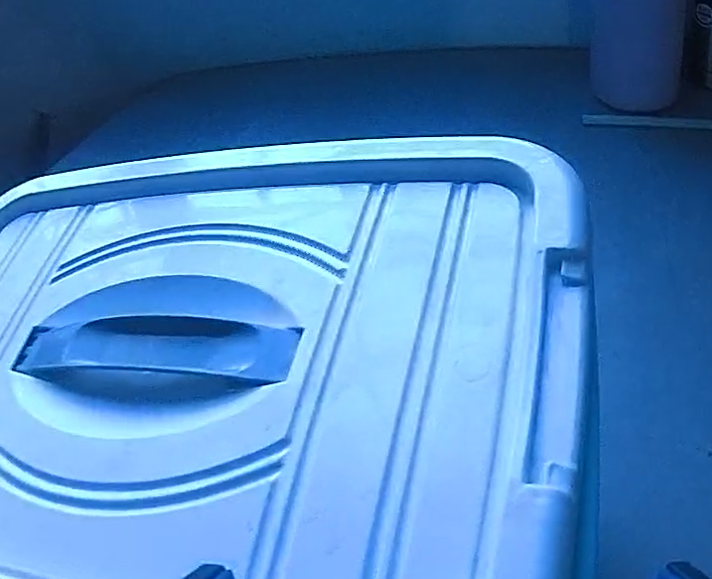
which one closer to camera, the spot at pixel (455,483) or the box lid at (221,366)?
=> The spot at pixel (455,483)
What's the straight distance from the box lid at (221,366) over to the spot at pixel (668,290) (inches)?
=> 12.9 inches
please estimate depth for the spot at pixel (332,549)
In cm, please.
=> 20.3 centimeters
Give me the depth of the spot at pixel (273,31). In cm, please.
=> 76.1 centimeters
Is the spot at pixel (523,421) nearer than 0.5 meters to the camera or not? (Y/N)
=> Y
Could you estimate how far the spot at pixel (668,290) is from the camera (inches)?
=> 18.3 inches
